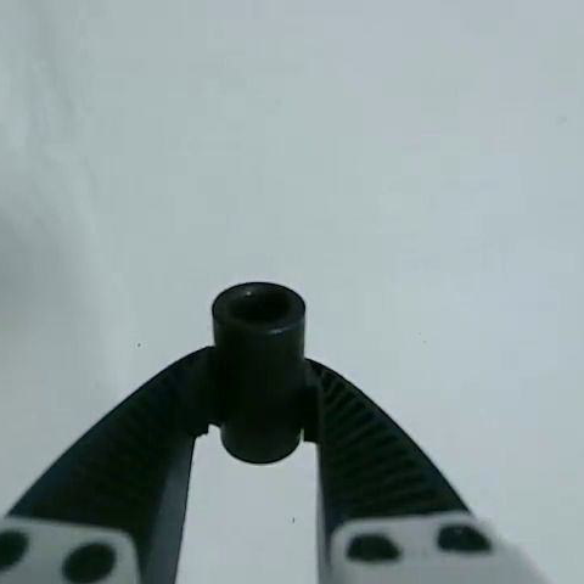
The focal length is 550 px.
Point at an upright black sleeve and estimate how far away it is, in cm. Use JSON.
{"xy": [259, 365], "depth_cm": 11.9}
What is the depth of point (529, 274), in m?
0.283
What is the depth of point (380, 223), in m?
0.271
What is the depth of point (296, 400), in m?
0.128
